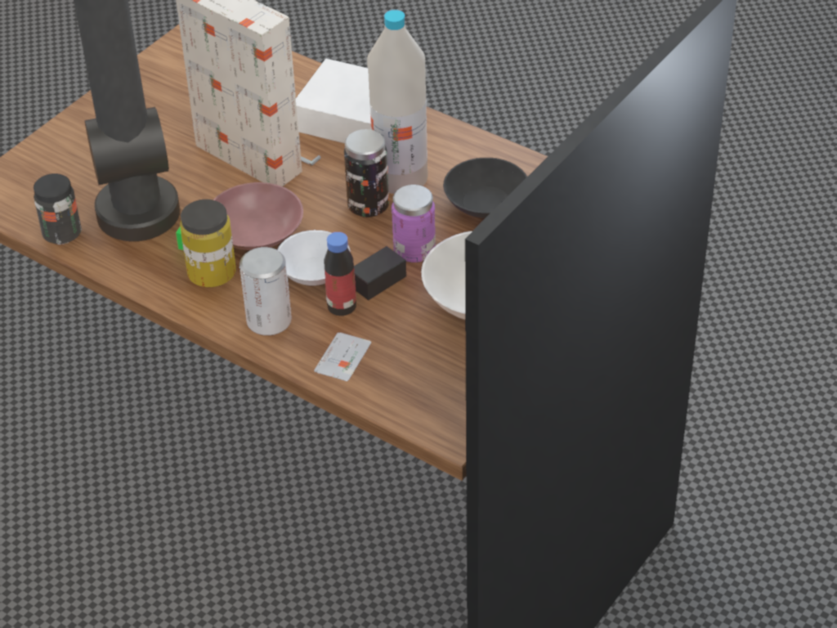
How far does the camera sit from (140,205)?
9.143ft

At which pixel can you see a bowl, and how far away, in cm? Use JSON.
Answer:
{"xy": [261, 214], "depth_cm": 283.7}

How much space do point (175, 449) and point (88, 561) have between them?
0.302 m

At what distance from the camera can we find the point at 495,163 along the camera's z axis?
2872 millimetres

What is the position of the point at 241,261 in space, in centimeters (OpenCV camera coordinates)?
(-25.4, -7.6, 258.6)

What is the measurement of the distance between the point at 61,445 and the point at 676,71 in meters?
1.604

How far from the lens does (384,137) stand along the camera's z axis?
2799mm

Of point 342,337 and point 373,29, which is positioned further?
point 373,29

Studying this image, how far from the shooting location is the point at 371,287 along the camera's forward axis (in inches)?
105.60

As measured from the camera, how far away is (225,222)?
2.660 metres

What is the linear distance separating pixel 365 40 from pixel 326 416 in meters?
1.263

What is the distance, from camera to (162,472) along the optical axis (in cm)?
345.5

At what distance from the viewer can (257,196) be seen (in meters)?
2.846

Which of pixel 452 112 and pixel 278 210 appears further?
pixel 452 112

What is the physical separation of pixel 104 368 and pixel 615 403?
1.288 metres

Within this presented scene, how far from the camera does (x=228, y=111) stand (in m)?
2.849

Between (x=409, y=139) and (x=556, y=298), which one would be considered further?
(x=409, y=139)

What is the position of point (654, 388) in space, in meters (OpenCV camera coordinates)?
(0.382, 0.120, 2.915)

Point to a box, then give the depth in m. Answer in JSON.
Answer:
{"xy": [242, 86], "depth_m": 2.784}
